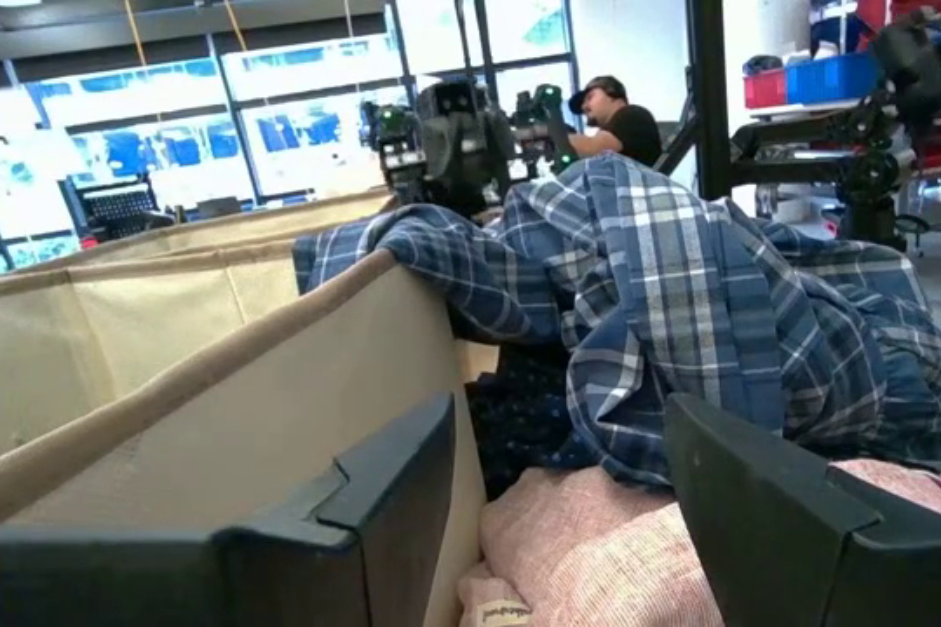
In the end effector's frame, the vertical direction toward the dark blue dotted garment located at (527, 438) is down.
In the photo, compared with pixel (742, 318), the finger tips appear lower.
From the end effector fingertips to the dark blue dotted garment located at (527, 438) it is 23 cm.
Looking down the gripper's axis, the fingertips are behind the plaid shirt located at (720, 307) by 17 cm.
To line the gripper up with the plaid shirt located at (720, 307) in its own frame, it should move 9 cm to the right and 3 cm down.
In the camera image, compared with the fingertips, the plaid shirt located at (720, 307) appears higher.
